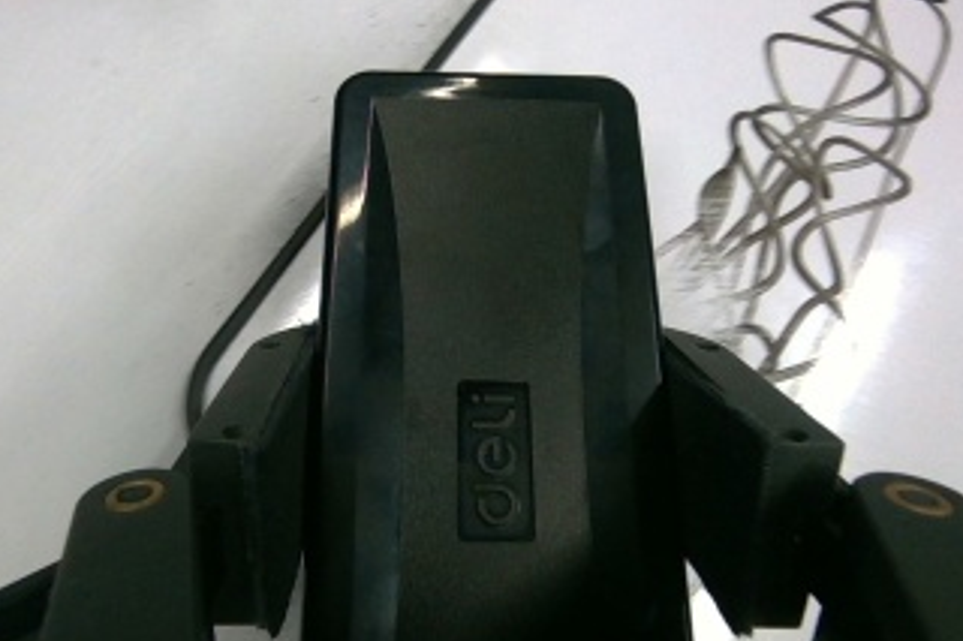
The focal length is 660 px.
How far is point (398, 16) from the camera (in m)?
0.153
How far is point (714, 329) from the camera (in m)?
0.125
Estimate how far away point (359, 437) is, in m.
0.078
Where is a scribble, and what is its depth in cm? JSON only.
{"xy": [759, 266], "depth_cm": 12.9}
